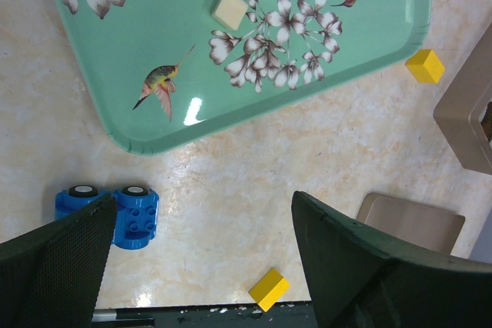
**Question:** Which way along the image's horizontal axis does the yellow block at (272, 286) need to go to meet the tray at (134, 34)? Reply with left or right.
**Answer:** Left.

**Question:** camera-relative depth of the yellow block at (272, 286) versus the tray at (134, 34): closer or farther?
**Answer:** Farther.

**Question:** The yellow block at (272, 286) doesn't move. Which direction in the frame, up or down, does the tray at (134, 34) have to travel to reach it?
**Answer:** Down.

